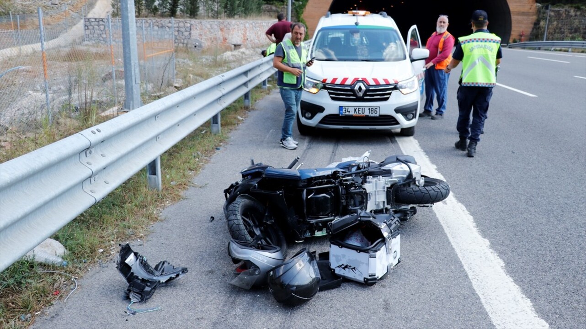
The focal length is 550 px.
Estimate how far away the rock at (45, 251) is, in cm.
403.9
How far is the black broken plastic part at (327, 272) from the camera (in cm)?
401.2
